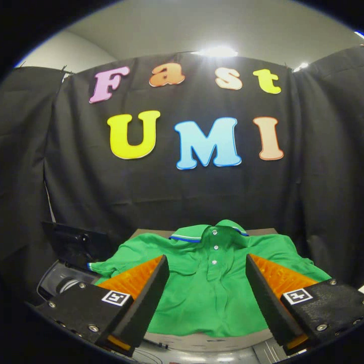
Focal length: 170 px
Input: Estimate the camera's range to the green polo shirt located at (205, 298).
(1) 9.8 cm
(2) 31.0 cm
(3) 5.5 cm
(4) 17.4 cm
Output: 4
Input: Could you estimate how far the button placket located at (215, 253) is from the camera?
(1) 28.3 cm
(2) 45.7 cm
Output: 1
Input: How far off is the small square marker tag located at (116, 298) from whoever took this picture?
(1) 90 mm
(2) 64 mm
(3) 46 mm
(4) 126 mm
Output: 2
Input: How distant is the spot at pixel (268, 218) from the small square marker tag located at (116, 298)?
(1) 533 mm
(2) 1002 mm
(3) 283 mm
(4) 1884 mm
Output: 2
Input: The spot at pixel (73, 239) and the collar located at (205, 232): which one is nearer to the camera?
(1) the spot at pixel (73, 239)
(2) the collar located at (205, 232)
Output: 2
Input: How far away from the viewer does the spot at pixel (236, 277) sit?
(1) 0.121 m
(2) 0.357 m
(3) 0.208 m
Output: 3
